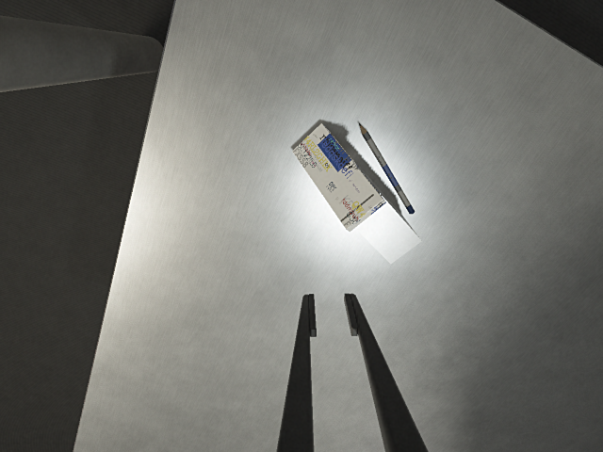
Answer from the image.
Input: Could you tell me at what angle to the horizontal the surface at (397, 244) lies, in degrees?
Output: approx. 0 deg
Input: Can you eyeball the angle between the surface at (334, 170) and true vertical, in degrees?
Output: approx. 37 deg
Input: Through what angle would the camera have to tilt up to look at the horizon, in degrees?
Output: approx. 62 deg
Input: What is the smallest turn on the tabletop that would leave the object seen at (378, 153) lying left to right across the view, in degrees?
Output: approx. 55 deg
